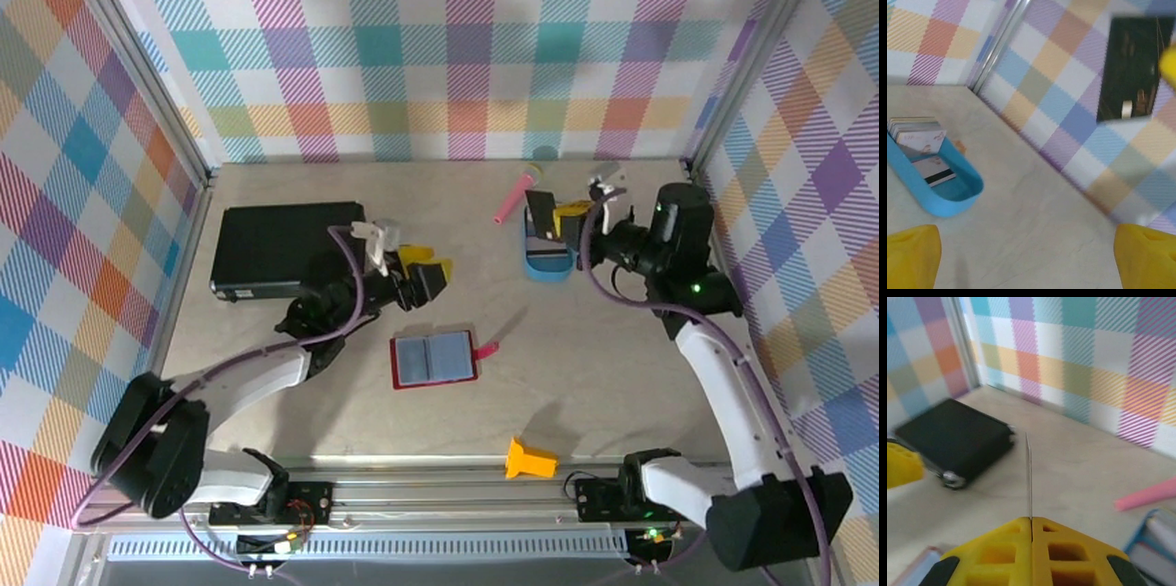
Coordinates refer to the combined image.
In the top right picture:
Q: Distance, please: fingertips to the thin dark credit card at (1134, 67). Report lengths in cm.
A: 17
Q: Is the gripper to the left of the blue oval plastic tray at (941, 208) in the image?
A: No
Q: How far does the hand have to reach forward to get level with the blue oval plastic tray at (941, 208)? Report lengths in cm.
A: 22
